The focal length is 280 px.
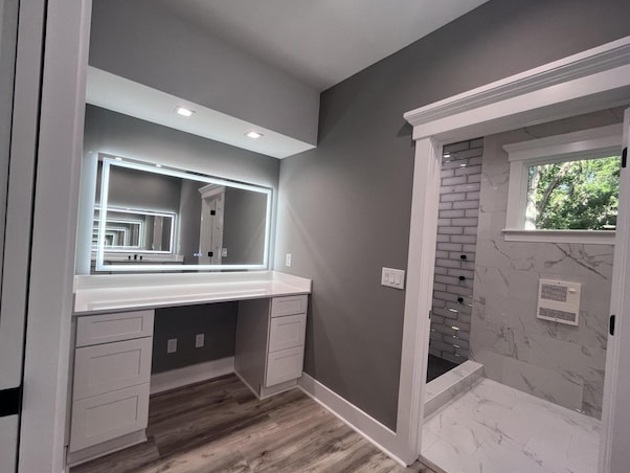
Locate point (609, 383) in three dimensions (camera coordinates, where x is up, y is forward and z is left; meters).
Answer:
(-0.58, 1.11, -1.15)

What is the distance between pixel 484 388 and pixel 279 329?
211 cm

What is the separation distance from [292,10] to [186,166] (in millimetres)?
1419

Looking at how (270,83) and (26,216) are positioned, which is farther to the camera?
(270,83)

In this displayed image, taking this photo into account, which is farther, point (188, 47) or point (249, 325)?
point (249, 325)

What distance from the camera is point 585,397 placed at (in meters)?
2.37

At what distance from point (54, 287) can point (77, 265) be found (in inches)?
66.2

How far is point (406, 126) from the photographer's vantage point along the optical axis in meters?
1.82

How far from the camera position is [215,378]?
2543 mm

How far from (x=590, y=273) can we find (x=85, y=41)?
11.4 feet

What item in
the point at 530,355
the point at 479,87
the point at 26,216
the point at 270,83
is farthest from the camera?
the point at 530,355

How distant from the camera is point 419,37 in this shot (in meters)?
1.78

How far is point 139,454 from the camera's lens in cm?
161

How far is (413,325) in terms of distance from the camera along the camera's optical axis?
168 cm

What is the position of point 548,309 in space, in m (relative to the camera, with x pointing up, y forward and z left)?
(-0.67, 2.60, -2.14)

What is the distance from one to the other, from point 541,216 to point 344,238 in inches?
83.6

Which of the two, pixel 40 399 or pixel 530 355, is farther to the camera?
pixel 530 355

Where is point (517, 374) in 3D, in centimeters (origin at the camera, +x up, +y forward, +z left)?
(-134, 273, -196)

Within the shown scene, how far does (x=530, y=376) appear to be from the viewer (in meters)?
2.66

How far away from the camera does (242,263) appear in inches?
110

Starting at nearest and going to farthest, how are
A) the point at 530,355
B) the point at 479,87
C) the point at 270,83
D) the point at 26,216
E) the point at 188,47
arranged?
1. the point at 26,216
2. the point at 479,87
3. the point at 188,47
4. the point at 270,83
5. the point at 530,355

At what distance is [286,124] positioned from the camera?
2248 millimetres

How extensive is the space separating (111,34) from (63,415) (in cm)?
181
